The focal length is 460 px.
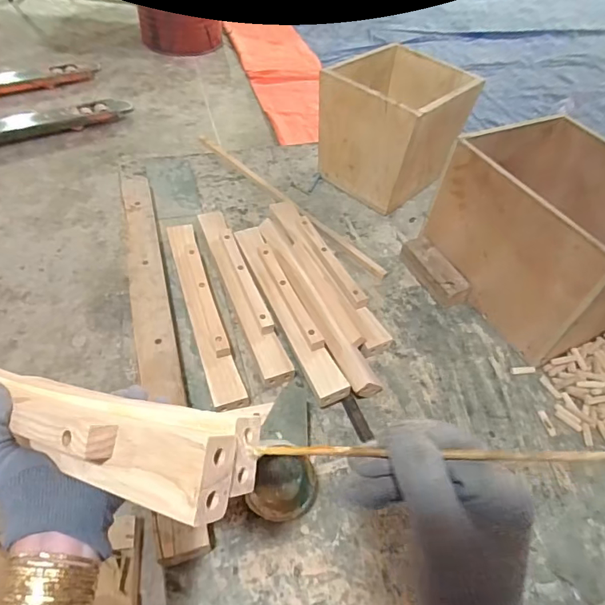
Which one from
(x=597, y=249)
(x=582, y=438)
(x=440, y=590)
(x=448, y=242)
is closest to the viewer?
(x=440, y=590)

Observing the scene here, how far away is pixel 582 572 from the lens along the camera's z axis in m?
0.552

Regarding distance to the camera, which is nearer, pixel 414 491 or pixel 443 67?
pixel 414 491

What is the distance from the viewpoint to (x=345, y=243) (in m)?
0.898

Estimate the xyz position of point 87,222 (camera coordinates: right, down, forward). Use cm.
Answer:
(-100.2, -37.4, 212.4)

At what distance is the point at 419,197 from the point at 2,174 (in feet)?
7.360

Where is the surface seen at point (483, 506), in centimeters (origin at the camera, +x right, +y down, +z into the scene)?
(8.8, 9.9, 22.2)

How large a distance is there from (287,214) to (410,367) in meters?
0.389

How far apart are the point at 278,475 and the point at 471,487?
1.247 feet

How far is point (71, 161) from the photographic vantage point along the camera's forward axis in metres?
2.455

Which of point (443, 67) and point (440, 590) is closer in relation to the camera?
point (440, 590)

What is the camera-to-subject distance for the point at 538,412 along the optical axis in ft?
2.251

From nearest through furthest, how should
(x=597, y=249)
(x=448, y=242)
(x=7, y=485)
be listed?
1. (x=7, y=485)
2. (x=597, y=249)
3. (x=448, y=242)

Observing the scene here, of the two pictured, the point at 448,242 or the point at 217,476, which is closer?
the point at 217,476

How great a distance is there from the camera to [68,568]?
27.6cm

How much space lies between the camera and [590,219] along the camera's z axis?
878mm

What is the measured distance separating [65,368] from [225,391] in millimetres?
1181

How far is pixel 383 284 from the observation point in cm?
84.2

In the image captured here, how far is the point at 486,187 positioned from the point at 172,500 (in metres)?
0.660

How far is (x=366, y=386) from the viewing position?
25.20 inches

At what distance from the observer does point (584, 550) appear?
1.862ft

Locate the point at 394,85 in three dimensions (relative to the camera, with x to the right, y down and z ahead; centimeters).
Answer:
(21.8, -51.1, 107.6)

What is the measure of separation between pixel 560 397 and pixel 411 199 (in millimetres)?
531
